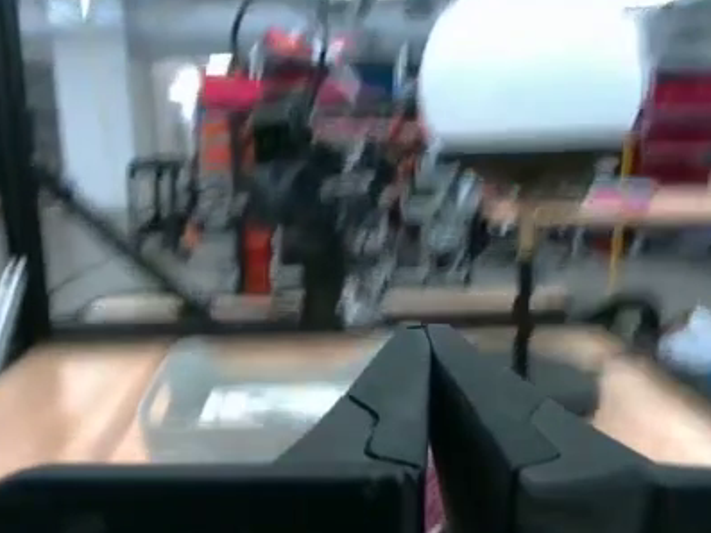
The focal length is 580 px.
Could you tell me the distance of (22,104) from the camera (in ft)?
2.172

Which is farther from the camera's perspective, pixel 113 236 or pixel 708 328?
pixel 708 328

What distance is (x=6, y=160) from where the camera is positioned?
664 millimetres

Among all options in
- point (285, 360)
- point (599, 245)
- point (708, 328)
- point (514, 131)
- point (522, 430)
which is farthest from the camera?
point (599, 245)

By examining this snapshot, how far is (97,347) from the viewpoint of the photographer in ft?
2.358

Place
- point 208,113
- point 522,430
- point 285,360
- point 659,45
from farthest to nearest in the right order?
point 659,45 → point 208,113 → point 285,360 → point 522,430

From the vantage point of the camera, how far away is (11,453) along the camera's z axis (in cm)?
49.1

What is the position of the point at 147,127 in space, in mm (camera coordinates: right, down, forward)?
(-1649, -1105, 4584)

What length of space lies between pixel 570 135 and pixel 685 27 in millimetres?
4665

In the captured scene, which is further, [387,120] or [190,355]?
[387,120]

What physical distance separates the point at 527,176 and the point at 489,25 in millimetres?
129

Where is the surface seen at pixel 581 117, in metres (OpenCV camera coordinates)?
(0.179, -0.119, 0.450)

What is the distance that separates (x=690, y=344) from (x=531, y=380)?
75.58 inches

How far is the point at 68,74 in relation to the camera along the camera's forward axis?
445.5cm

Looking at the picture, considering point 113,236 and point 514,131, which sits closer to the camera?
point 514,131

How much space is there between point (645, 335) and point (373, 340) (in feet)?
1.171

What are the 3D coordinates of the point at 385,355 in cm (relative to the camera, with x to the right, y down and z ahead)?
(0.5, 1.3, 8.9)

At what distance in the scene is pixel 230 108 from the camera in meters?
2.534

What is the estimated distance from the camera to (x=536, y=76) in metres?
0.444

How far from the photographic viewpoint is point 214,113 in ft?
8.528

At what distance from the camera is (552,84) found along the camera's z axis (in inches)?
17.43

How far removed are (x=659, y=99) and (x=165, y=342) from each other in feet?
12.282

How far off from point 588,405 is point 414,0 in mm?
4315
